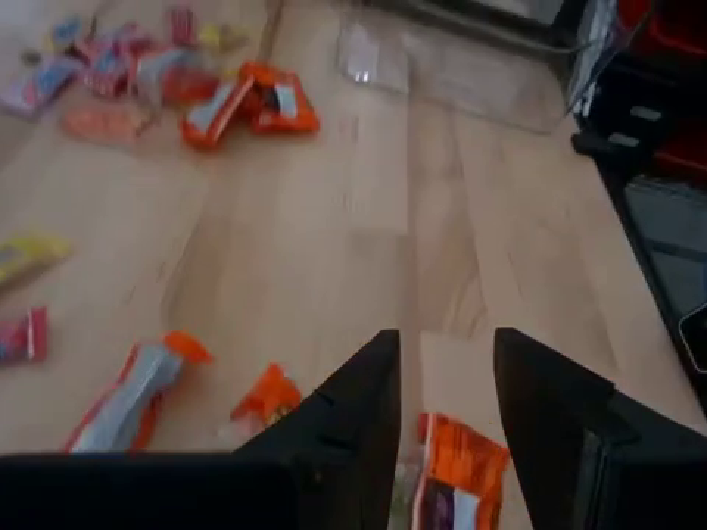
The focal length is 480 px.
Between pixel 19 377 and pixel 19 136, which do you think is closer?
pixel 19 377

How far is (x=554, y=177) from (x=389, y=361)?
0.392 m

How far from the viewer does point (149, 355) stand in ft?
0.706

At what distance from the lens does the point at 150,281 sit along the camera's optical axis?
0.265 metres

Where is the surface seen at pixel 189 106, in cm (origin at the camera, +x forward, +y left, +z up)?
(34.7, 11.4, 11.1)

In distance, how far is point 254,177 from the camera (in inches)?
13.08

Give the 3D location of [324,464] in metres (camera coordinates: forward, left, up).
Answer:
(0.047, 0.003, -0.019)

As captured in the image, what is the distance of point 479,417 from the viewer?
25.4cm

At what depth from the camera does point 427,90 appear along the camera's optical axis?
1.525 feet

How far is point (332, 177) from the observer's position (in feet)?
1.151

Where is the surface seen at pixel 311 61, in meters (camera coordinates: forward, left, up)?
(0.448, 0.038, 0.189)

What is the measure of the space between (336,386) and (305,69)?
0.411 m

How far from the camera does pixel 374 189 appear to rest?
354 millimetres

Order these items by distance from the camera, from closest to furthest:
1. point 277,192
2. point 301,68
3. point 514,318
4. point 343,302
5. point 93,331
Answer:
point 93,331 → point 343,302 → point 514,318 → point 277,192 → point 301,68

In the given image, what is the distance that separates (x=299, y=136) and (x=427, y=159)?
0.106 m

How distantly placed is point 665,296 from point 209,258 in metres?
0.332

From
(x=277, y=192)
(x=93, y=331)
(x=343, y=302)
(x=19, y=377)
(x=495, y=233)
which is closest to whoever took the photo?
(x=19, y=377)

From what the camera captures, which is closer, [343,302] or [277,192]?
[343,302]

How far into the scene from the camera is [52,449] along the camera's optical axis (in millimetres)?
206

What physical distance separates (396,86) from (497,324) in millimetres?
267

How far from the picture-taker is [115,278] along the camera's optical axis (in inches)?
10.32

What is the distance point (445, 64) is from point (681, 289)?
32.6 centimetres

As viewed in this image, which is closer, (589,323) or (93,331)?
(93,331)
